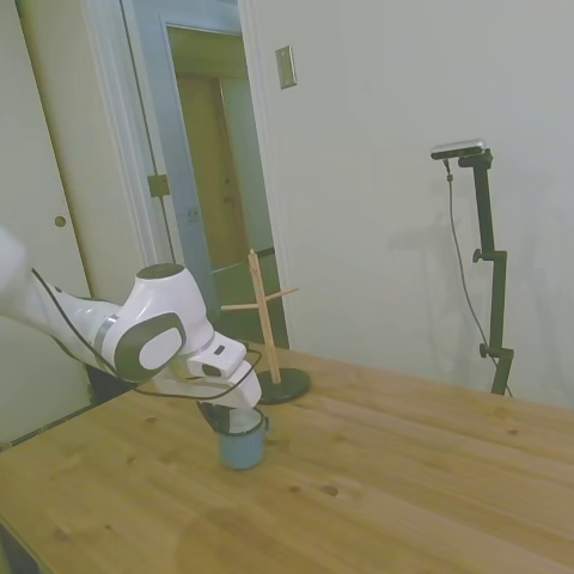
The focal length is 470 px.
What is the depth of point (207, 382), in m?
0.771
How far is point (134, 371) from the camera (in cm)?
62.6
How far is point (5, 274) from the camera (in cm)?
47.2
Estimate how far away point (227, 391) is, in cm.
75.9
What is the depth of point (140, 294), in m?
0.655
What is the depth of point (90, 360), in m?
0.658
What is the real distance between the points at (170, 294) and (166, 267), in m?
0.050
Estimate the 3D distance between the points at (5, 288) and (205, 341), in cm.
30.3
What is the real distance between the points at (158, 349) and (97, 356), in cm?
8.2
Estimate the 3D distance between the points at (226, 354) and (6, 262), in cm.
34.0
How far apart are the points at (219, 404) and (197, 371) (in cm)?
10.4
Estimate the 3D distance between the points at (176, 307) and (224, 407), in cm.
23.7
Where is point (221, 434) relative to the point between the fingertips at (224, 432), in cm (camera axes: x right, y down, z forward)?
-0.2, 0.0, -1.4
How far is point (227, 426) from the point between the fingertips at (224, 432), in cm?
1.9
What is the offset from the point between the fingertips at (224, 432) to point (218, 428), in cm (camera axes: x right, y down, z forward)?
-0.7, -1.3, -2.0
